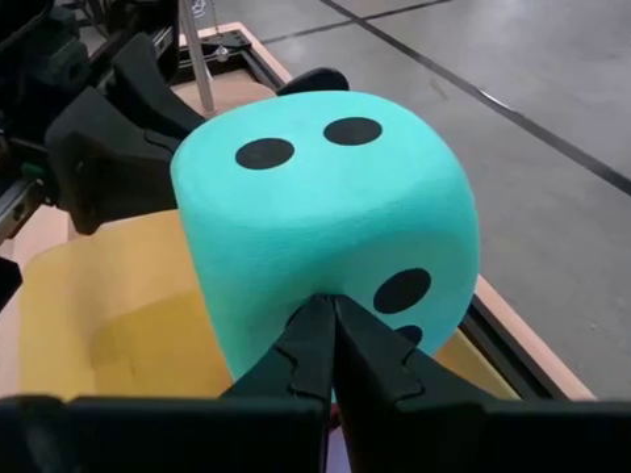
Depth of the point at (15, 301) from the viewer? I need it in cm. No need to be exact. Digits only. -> 30
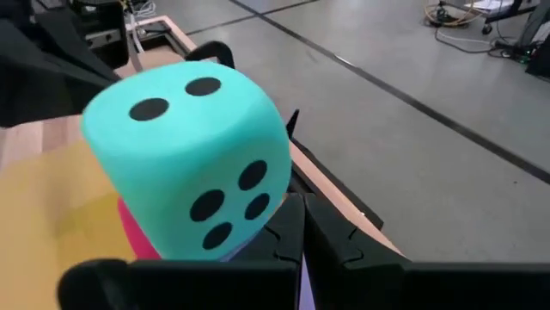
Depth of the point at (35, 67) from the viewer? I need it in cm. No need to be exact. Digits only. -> 16
